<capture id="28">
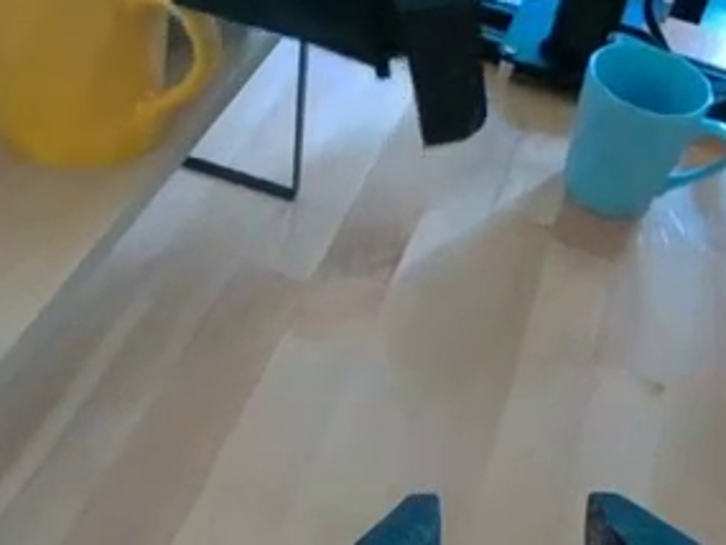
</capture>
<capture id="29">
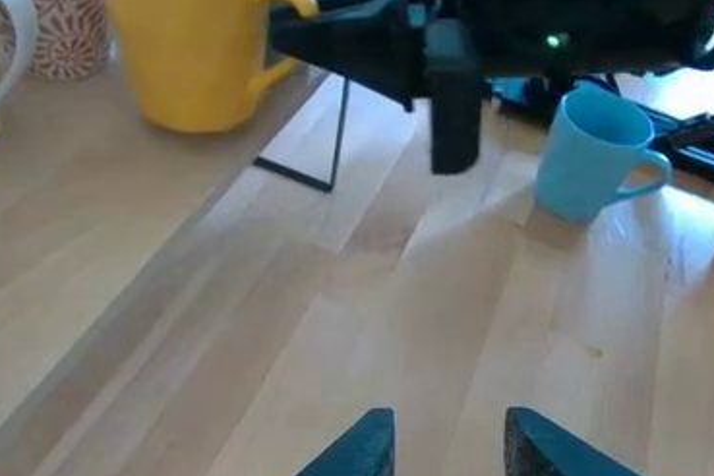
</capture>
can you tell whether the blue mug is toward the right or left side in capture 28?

Right.

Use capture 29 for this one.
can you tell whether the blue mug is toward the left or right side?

Right.

